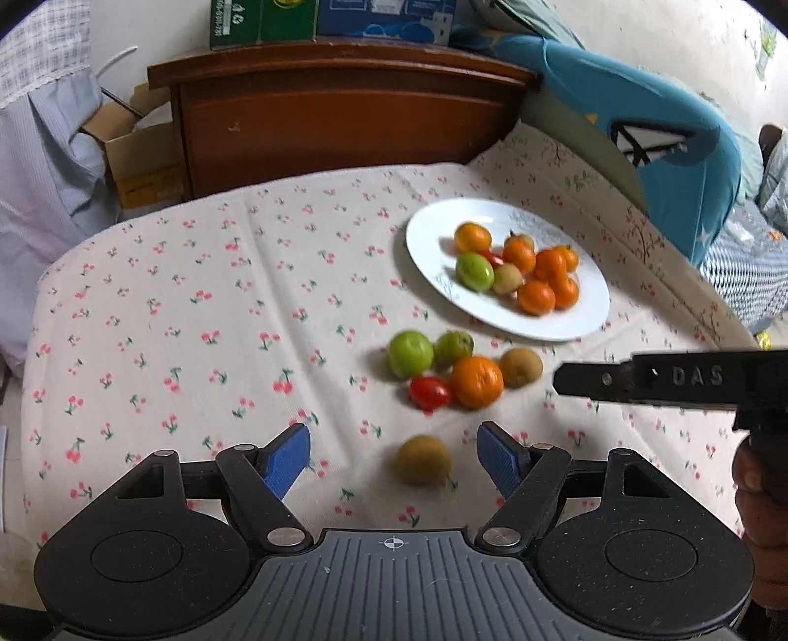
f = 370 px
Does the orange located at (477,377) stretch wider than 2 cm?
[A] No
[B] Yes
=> [B]
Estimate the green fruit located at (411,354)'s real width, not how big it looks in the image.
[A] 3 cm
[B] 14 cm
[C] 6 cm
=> [A]
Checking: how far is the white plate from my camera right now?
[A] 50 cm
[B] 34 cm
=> [B]
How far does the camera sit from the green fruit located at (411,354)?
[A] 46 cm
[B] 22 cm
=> [B]
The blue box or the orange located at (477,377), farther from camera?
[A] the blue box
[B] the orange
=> [A]
